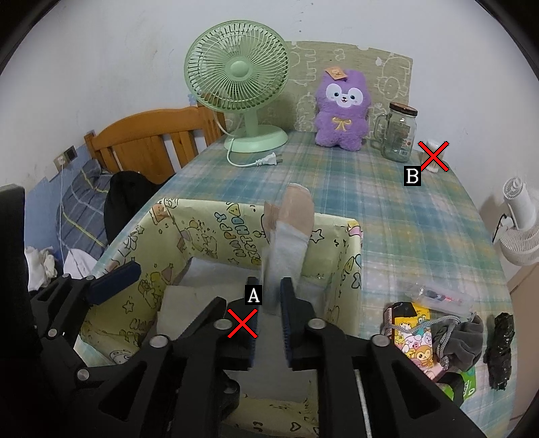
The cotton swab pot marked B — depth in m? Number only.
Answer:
0.366
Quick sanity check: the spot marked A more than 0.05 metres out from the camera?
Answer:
yes
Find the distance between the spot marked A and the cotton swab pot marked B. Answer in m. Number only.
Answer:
0.554
